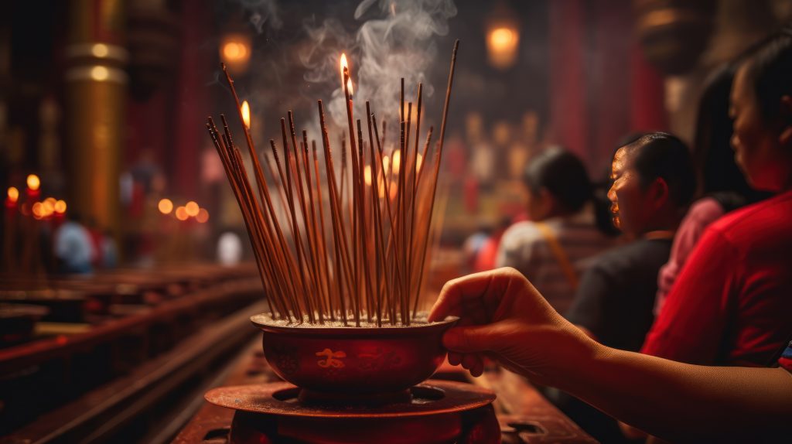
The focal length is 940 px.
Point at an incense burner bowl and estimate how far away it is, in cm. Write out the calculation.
Position in the image: (353, 357)
Endpoints: (264, 354), (443, 357)
Span in pixels = sqrt((443 - 264)^2 + (357 - 354)^2) = 179 px
Real span: about 15.8 cm
Depth = focal length * real span / span in pixels = 940 * 15.8 / 179 = 83.0 cm
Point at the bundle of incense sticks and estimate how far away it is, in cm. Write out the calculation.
Position in the image: (339, 220)
Endpoints: (343, 66), (346, 326)
Span in pixels = sqrt((346 - 343)^2 + (326 - 66)^2) = 260 px
Real span: about 25.1 cm
Depth = focal length * real span / span in pixels = 940 * 25.1 / 260 = 90.7 cm
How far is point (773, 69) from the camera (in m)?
0.856
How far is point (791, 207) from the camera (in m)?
0.857
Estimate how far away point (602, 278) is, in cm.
120.6
